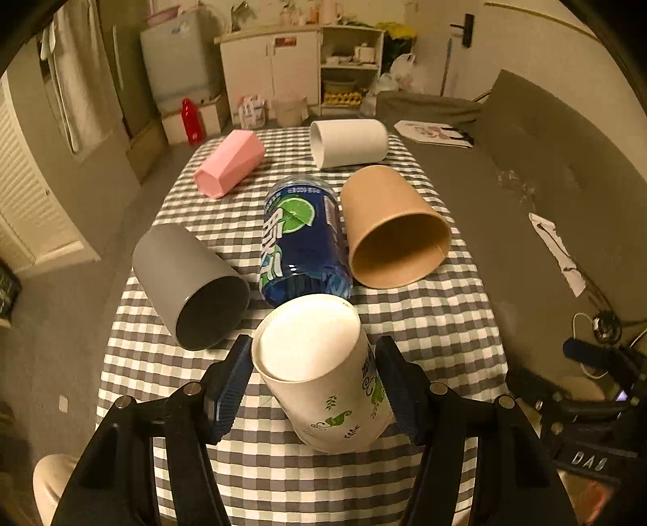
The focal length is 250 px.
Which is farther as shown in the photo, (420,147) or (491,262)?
(420,147)

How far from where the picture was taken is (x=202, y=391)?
0.235 feet

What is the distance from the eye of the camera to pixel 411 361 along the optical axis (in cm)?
18.1

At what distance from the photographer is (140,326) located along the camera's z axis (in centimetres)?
19.8

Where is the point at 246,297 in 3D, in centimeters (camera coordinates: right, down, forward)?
(-5.4, 1.6, 19.3)

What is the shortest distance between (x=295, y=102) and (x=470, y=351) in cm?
172.9

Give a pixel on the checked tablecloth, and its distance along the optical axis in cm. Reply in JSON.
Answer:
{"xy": [425, 324], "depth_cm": 19.7}

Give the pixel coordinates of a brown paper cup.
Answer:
(392,227)

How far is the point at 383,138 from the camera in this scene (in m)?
0.299

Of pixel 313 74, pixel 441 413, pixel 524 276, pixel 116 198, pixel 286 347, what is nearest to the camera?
pixel 441 413

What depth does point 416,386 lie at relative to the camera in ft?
0.241

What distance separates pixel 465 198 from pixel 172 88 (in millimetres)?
1963

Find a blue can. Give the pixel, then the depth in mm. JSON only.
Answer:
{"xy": [303, 239], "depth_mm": 171}

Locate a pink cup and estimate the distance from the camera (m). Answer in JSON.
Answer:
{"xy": [229, 162], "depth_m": 0.275}

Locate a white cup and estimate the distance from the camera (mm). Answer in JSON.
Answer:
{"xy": [348, 142], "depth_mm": 292}

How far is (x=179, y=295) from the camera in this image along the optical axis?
142 millimetres

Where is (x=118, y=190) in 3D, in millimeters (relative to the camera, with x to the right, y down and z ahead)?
(-1118, -492, 1023)

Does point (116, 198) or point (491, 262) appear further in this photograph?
point (116, 198)

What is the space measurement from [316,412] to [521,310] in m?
0.584

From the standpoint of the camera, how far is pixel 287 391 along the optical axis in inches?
3.67

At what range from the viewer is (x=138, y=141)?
118.9 centimetres

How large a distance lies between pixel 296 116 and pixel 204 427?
5.938 feet

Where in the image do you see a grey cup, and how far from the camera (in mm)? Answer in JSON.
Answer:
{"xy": [190, 279], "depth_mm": 148}
